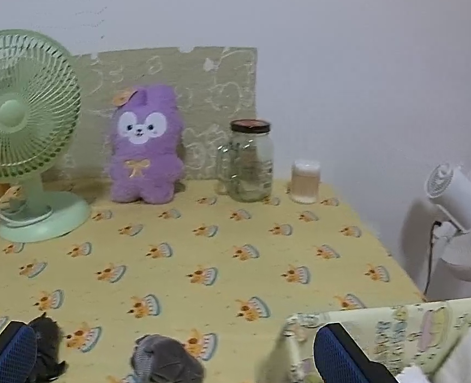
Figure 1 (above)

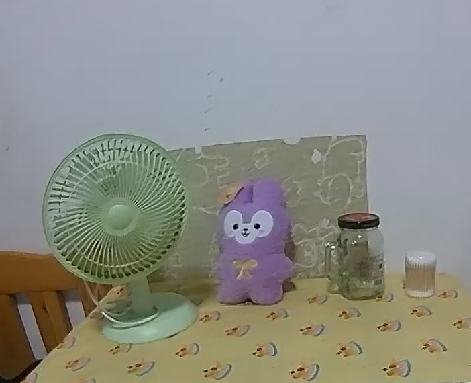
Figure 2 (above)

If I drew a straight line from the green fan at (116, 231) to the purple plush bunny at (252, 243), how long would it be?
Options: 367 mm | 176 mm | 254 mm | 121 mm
254 mm
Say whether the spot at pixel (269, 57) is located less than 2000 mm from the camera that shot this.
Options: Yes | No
Yes
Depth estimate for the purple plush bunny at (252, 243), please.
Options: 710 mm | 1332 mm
710 mm
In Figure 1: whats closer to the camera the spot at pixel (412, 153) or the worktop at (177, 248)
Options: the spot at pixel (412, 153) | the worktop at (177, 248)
the worktop at (177, 248)
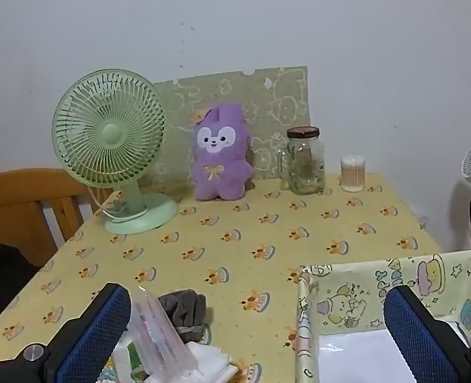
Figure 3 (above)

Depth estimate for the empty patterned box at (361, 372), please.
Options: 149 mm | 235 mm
235 mm
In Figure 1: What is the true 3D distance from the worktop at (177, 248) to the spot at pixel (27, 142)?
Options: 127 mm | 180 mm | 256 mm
256 mm
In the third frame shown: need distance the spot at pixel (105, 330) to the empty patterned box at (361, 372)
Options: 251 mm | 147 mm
251 mm
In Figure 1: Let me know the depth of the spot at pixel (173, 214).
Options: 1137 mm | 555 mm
555 mm
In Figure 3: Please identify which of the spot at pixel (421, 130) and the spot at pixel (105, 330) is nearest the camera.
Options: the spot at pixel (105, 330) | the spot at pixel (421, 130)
the spot at pixel (105, 330)
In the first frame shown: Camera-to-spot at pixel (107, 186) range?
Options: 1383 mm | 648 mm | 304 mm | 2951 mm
648 mm
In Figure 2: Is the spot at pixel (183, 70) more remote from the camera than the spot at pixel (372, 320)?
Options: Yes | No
Yes
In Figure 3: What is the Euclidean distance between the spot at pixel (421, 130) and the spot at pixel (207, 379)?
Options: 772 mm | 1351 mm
772 mm
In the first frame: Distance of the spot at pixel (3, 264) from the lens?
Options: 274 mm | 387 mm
387 mm
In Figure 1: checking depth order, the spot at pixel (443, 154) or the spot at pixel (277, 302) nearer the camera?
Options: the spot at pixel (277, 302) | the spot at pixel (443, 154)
the spot at pixel (277, 302)
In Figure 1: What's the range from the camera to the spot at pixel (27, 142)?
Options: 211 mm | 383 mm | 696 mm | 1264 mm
383 mm
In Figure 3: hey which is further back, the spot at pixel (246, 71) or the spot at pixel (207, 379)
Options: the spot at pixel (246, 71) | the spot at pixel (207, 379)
the spot at pixel (246, 71)
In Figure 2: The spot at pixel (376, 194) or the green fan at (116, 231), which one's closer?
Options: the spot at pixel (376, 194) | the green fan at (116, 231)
the green fan at (116, 231)
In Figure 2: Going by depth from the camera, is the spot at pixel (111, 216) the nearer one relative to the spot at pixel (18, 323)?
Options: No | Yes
Yes
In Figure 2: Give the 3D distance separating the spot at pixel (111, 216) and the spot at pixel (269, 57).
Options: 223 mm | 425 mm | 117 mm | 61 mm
425 mm
